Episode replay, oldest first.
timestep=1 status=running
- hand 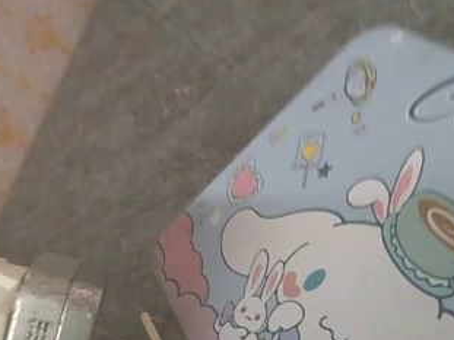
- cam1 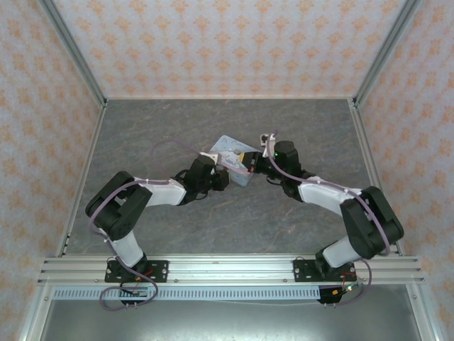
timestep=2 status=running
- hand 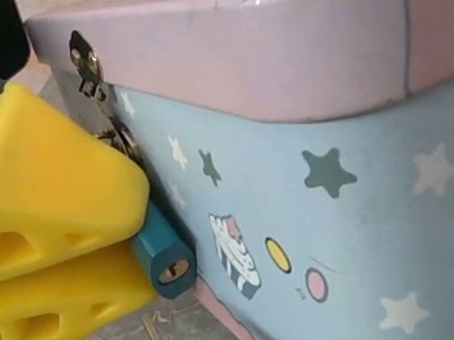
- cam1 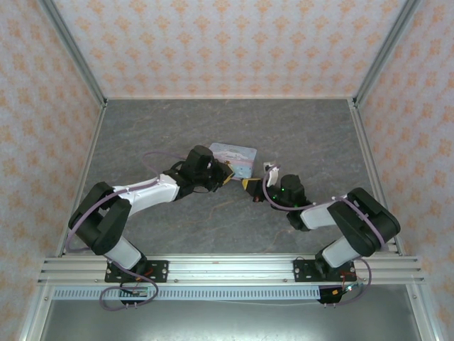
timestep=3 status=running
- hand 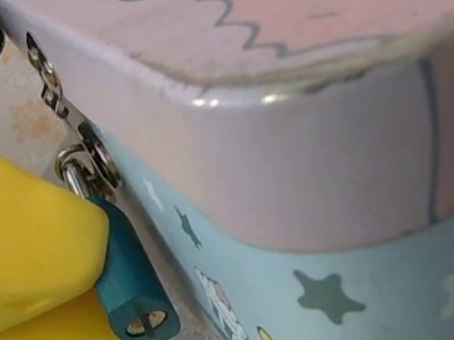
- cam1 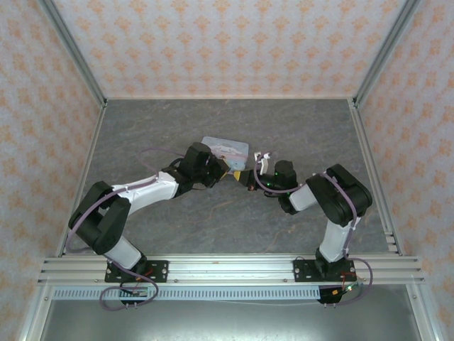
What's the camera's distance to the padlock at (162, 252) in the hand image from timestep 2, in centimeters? 12.1 cm.
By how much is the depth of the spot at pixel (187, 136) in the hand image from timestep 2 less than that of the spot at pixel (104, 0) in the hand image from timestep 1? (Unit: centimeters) 61.4 cm.
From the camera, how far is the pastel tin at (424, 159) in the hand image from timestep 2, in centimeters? 6.8 cm.
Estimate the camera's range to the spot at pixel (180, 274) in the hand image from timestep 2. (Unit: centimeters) 12.9 cm.
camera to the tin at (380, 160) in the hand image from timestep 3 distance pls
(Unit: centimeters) 5.1 cm.
